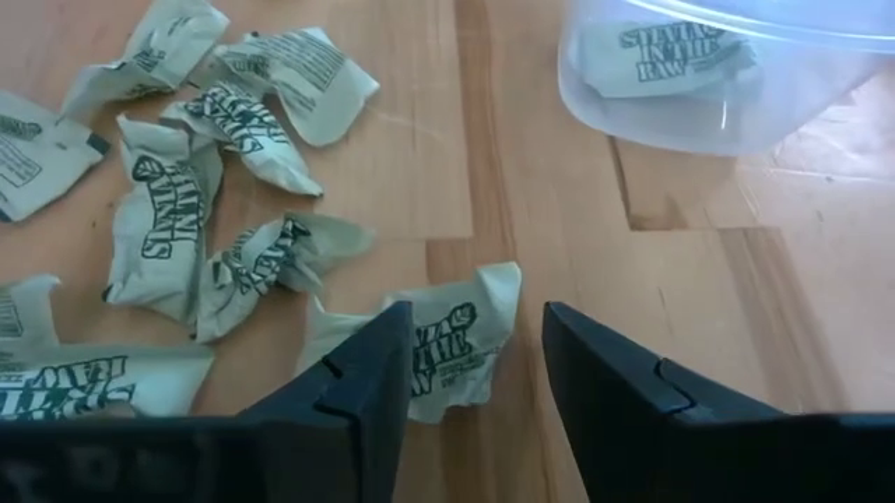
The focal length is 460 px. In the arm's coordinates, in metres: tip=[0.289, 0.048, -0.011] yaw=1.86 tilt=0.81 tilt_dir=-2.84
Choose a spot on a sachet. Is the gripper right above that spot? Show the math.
Sachet: pixel (455, 343)
Going straight down, the gripper lands at: (489, 326)
Error right in the picture ≈ -0.009 m
Error up in the picture ≈ -0.005 m
Picture right, in the arm's axes = (cos(yaw), sin(yaw)) = (cos(1.86), sin(1.86)) = (-0.285, 0.958)
Picture up, in the arm's axes = (-sin(yaw), cos(yaw)) = (-0.958, -0.285)
Move = error right * picture right + error up * picture up = -0.009 * (-0.285, 0.958) + (-0.005) * (-0.958, -0.285) = (0.007, -0.007) m
Target = tip + move = (0.289, 0.048) + (0.007, -0.007) = (0.296, 0.041) m
Length of the move = sqrt(0.007^2 + (-0.007)^2) = 0.010 m
Lined up (within 0.02 m)? 0.010 < 0.02, so yes
